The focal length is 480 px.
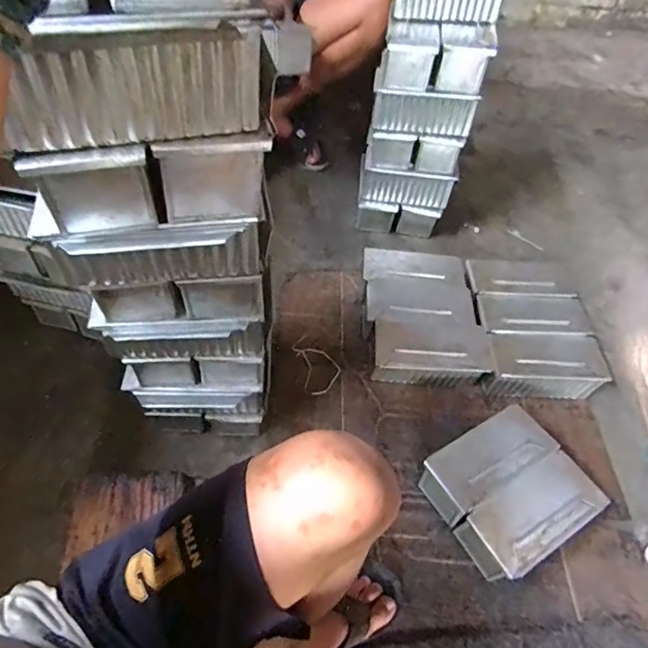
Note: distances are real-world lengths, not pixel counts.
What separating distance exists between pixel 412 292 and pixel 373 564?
0.499m

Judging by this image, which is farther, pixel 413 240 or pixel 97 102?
pixel 413 240

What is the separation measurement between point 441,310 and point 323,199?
1.748 ft

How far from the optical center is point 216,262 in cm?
48.4

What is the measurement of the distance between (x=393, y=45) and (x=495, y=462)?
739mm

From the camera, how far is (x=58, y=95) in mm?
298

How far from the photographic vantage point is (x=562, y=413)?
36.19 inches

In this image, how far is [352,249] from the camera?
1.161m

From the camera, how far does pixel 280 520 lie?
36.4 centimetres

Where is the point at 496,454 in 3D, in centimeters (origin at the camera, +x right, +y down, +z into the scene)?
(26.3, 20.0, 76.3)

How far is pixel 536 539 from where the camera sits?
0.702 m

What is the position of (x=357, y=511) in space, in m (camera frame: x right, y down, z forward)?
(0.024, 0.138, 0.358)

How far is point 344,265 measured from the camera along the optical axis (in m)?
1.124

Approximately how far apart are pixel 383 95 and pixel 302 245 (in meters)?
0.381

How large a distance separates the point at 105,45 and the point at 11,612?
47.1cm

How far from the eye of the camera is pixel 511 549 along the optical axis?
69.0cm

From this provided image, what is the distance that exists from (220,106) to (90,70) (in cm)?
8.8

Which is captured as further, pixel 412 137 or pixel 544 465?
pixel 412 137

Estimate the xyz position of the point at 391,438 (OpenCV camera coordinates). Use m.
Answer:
(0.116, 0.201, 0.860)

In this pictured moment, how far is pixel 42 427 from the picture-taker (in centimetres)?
80.9

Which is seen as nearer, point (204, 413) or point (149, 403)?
point (149, 403)

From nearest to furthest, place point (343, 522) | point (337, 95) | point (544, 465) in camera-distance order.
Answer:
point (343, 522) → point (544, 465) → point (337, 95)

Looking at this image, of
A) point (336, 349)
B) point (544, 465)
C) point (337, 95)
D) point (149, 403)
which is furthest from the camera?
point (337, 95)
